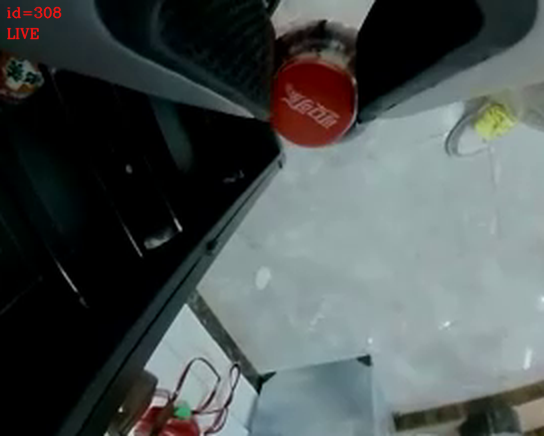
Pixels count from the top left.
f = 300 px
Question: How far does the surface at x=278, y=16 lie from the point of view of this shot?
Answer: 28.4 inches

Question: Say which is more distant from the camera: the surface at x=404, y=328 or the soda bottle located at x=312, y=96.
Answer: the surface at x=404, y=328

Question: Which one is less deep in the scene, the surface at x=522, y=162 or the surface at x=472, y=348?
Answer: the surface at x=522, y=162

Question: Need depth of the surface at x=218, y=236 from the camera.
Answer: 16.4 inches

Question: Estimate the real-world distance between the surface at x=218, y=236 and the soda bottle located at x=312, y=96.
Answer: 13.1 inches

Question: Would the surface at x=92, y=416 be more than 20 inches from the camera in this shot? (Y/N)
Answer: N

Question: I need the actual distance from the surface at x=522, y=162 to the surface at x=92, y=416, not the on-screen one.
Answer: 41.7 inches

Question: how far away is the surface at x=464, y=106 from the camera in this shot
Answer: 27.3 inches

